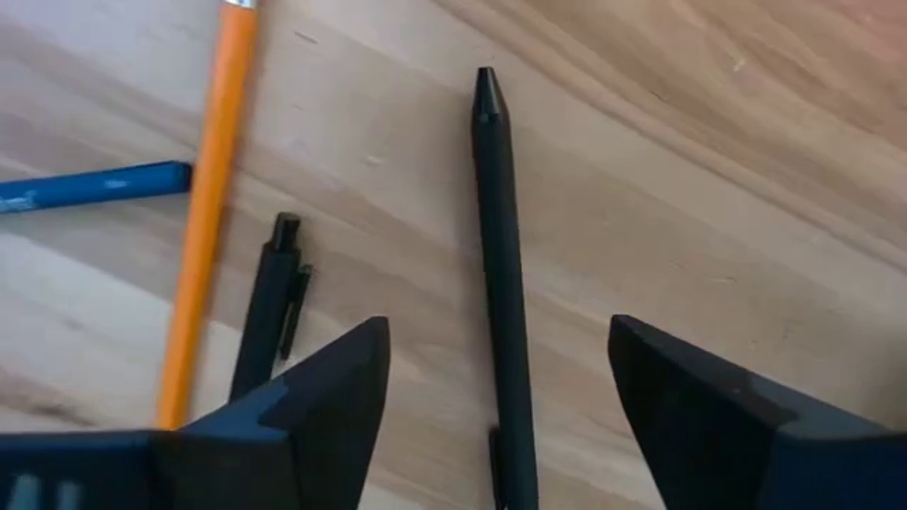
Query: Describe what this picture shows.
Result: Two dark gripper fingers reach over a light wooden surface on which black pens, an orange pencil and a blue pen-like object are lying.
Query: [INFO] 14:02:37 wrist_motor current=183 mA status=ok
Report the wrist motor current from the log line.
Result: The wrist motor current is 183 mA.
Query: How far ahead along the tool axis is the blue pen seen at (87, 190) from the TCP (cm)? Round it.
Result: 2 cm.
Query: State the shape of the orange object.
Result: It is long, thin and straight, like a stick.
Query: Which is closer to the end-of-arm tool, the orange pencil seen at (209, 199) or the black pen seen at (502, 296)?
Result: The black pen.
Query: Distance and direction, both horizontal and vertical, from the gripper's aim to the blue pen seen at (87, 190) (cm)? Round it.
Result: 11 cm left, 3 cm up.
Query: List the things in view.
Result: Two black pens, an orange pencil, a blue pen-like object, a wooden surface and two dark gripper fingers are in view.
